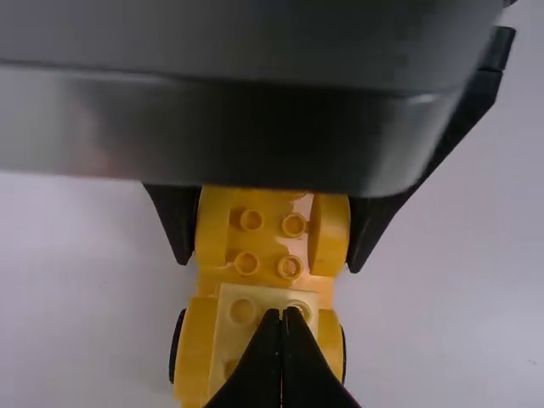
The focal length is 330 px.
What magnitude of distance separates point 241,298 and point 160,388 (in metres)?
0.06

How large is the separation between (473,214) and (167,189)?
0.463ft

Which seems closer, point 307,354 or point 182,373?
point 307,354

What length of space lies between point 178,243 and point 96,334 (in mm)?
55

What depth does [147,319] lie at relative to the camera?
13.6cm

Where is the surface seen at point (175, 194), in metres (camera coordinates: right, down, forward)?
(-0.033, -0.004, 0.104)

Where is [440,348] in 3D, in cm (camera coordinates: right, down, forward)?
(7.1, 6.2, 14.6)

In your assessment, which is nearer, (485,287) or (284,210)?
(284,210)

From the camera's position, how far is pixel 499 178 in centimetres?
16.5

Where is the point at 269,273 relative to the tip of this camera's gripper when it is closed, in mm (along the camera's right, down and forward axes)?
(-4, -10, 28)

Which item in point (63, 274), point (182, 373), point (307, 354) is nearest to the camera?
point (307, 354)

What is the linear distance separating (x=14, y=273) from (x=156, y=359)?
0.07m

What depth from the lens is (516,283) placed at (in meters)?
0.15

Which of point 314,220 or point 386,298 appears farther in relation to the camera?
point 386,298

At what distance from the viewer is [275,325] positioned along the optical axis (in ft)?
0.26

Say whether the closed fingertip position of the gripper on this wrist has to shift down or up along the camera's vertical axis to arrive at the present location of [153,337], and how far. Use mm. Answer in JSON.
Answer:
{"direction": "down", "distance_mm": 19}

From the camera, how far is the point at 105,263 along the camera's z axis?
0.14 m

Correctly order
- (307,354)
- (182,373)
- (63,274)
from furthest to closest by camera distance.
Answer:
(63,274) > (182,373) > (307,354)

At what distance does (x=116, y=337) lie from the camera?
0.13 metres

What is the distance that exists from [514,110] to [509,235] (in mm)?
68

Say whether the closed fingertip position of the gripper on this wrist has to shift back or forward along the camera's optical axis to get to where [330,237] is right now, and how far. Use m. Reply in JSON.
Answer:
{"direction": "forward", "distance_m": 0.025}

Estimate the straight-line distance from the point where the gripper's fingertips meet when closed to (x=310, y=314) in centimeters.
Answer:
2.3

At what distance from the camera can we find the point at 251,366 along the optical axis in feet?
0.20

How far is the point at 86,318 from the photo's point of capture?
134 millimetres

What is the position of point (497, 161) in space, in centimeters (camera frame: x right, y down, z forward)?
(11.1, -2.3, 16.6)

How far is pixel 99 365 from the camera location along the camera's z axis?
13.1 centimetres

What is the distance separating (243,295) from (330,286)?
0.116 feet
